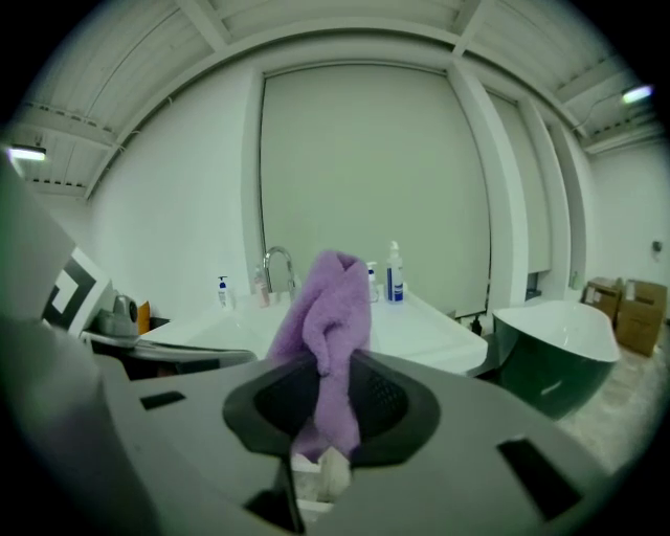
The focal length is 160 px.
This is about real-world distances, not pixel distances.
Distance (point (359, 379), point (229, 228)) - 35.0in
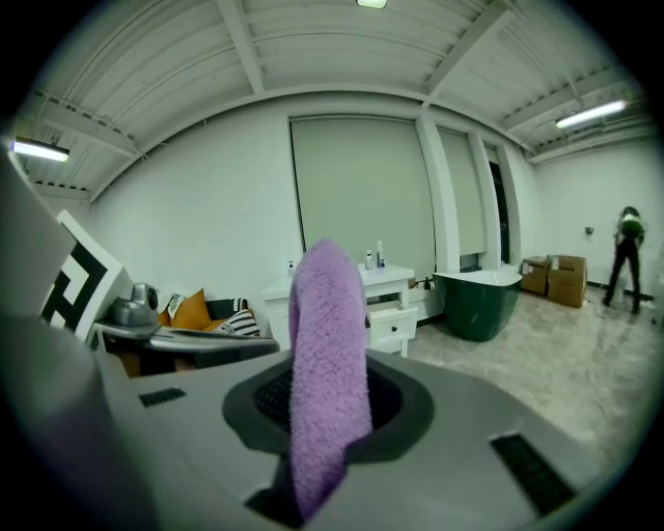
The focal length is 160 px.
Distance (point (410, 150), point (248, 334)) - 100.5in
